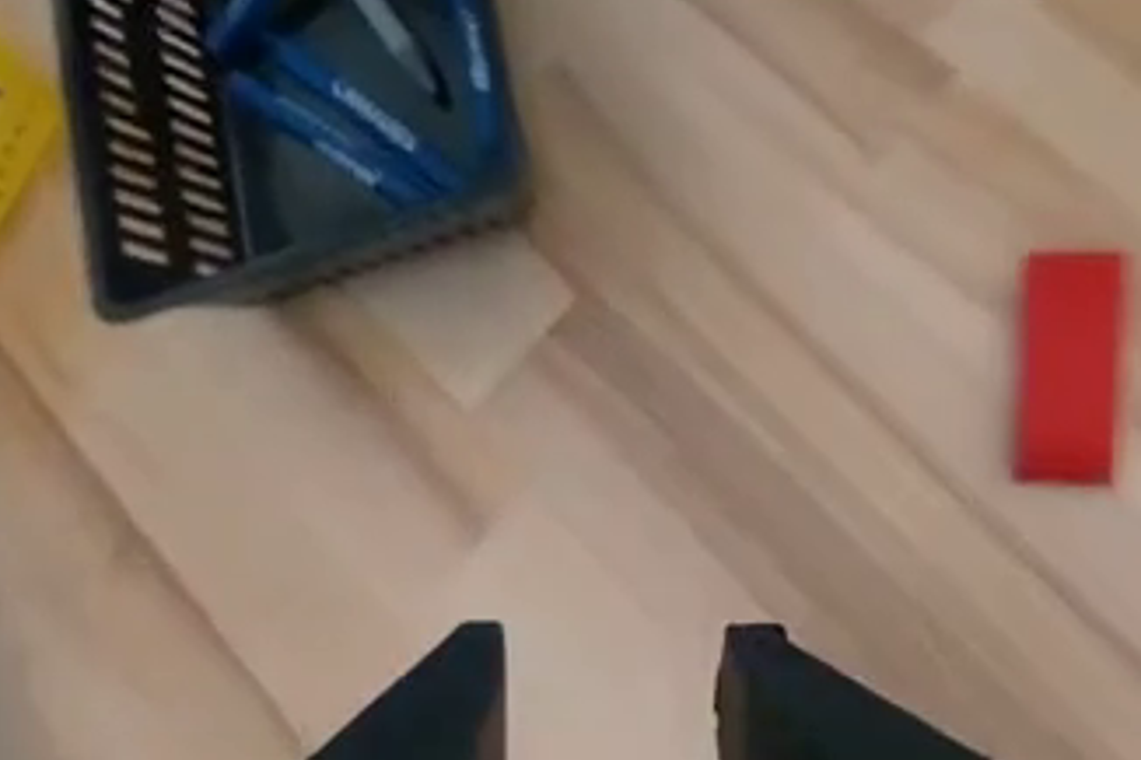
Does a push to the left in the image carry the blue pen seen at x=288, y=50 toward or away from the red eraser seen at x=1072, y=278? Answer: Away from.
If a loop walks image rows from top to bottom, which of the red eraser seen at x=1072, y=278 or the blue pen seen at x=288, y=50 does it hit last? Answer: The red eraser.
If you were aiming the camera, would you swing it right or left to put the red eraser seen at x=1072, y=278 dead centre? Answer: Right.
